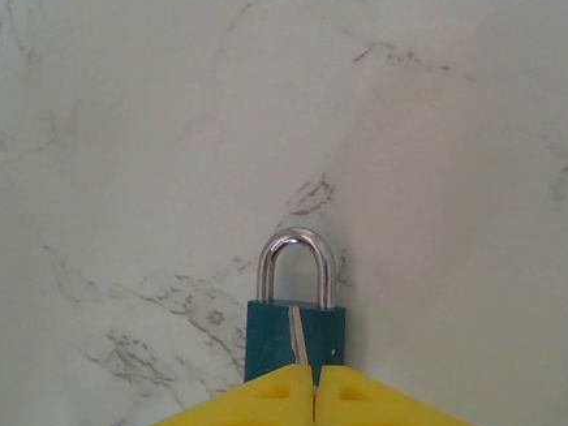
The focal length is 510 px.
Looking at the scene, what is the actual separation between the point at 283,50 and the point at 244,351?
0.264 feet

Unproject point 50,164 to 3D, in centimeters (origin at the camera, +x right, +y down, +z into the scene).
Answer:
(-8.7, -1.8, 19.5)

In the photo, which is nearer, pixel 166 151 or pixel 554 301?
pixel 554 301

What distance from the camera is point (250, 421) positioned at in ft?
0.237

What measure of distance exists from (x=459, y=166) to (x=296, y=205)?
1.65 inches

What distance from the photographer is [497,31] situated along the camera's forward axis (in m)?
0.103

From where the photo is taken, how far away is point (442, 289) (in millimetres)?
107

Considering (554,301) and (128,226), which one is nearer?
(554,301)

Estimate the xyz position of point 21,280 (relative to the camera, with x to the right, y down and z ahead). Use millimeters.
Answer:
(-100, 26, 201)

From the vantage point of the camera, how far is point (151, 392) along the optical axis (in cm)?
15.6

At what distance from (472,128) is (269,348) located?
6.6cm

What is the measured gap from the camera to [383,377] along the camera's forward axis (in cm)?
11.4

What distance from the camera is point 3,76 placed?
0.720 ft

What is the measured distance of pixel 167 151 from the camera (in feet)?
0.520

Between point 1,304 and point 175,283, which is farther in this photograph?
point 1,304

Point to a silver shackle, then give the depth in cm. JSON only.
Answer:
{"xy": [295, 262], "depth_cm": 12.9}

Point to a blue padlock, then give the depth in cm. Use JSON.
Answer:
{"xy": [295, 339], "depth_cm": 11.4}

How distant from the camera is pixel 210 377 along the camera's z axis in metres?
0.143
